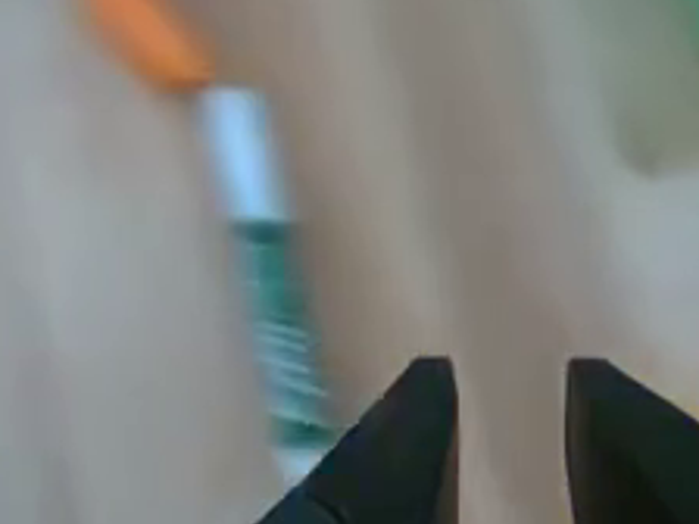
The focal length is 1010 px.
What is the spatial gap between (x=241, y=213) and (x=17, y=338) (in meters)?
0.06

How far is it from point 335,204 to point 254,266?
2.3 cm

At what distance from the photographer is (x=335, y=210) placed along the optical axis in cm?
22.2

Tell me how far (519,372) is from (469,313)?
0.02 meters

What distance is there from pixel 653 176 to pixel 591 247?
20 mm

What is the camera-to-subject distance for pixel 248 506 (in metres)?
0.22

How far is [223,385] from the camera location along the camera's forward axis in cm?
22.3

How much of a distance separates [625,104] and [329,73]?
6.5cm

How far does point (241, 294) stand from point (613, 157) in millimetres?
86

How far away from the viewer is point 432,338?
217mm

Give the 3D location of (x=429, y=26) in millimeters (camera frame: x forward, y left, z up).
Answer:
(222, -18, 52)

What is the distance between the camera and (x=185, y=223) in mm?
227

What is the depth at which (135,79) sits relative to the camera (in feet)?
0.76

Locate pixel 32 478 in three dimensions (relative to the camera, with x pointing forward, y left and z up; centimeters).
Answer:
(22.7, 6.9, -4.7)

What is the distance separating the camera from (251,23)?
22.8cm

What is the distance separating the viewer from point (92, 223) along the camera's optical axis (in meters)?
0.23

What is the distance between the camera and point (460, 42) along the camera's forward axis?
8.69 inches

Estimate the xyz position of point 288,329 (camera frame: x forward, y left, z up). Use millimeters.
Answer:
(212, 12, -14)
